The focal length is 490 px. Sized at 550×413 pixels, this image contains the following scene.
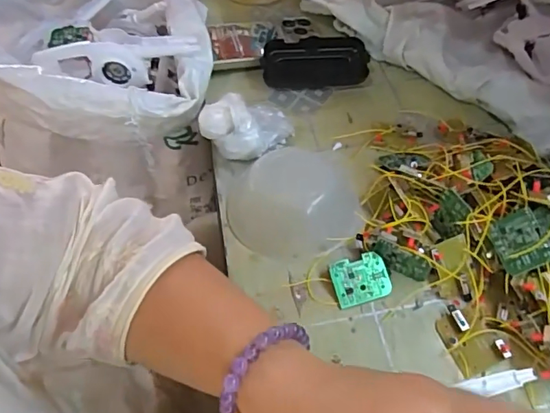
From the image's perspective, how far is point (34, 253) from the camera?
0.929 ft

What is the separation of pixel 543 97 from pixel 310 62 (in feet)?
0.77

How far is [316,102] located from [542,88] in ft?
0.71

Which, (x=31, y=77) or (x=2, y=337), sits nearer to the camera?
(x=2, y=337)

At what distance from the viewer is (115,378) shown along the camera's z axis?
42.9 cm

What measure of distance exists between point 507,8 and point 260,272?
0.45 m

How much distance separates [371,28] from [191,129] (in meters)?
0.23

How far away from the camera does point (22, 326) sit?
311mm

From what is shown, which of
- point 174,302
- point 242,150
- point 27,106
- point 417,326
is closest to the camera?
point 174,302

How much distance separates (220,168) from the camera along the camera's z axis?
0.45 m

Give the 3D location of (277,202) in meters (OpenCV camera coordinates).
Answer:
(0.002, -0.004, 0.397)

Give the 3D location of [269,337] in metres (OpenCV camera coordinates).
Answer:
(-0.002, 0.066, 0.257)

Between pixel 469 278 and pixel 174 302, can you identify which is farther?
pixel 469 278

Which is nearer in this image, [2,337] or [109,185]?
[2,337]

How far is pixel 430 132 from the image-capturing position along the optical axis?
47.1cm

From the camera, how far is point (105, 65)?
484 mm

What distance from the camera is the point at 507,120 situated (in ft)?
1.48

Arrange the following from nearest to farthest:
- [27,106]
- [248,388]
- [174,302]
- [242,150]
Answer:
[248,388], [174,302], [242,150], [27,106]

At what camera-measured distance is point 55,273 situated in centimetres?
31.4

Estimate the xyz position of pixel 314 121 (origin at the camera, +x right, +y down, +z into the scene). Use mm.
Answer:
(40, -87, 489)

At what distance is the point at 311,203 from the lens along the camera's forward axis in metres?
0.39

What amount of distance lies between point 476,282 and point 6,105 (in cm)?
47.3

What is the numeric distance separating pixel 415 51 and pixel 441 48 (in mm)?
28
